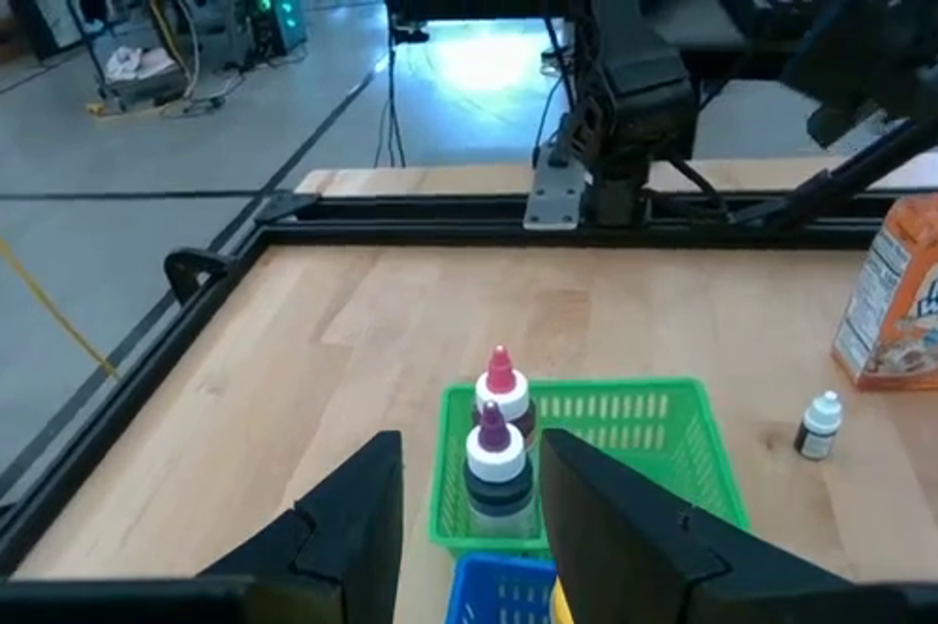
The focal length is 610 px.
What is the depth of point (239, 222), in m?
2.542
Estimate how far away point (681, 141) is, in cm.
51.1
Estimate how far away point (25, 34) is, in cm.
514.0
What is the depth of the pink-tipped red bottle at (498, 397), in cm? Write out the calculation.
Physical span ≈ 2.7 cm
Edge pixels: (476, 397), (531, 397)
Span in the image = 531 − 476 = 55 px
Depth = focal length × physical span / span in the image = 610 × 2.7 / 55 = 29.9 cm
